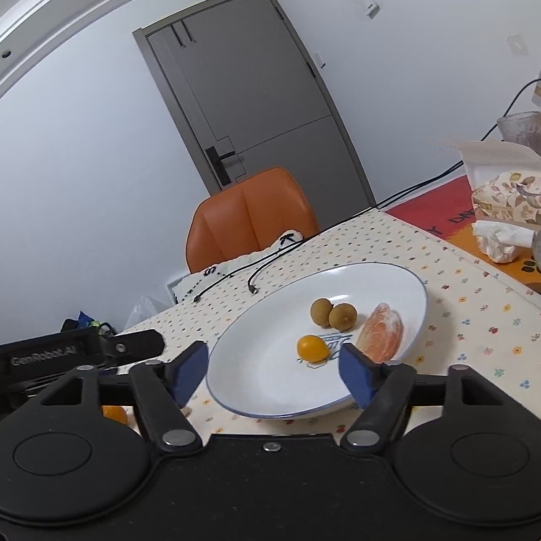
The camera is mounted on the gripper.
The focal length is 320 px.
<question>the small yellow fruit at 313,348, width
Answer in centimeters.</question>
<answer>Maybe 2.5 centimeters.</answer>
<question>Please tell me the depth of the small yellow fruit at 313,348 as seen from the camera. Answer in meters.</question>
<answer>Its depth is about 0.266 meters.</answer>
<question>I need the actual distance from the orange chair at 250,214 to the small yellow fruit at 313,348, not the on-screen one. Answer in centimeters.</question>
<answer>Looks like 80.8 centimeters.</answer>
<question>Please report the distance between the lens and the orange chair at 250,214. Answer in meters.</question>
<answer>Looks like 1.023 meters.</answer>
